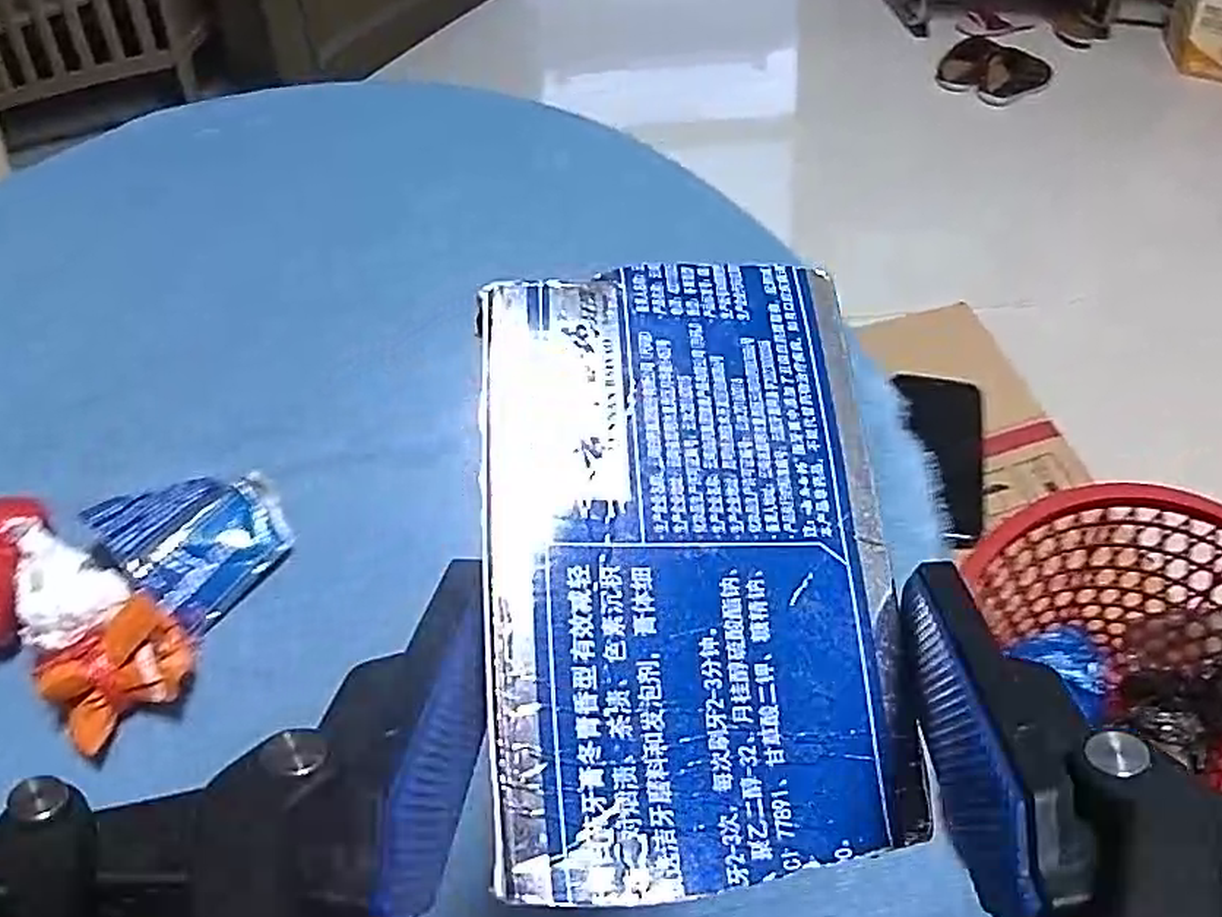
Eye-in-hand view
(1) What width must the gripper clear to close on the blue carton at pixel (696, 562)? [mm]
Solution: That'd be about 53 mm.
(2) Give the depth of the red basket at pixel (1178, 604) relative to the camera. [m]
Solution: That's 0.449 m.
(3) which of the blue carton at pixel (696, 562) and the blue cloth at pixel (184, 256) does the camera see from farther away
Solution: The blue cloth is the farther one.
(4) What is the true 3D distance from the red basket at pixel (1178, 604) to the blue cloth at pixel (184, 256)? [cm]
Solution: The distance is about 66.2 cm.
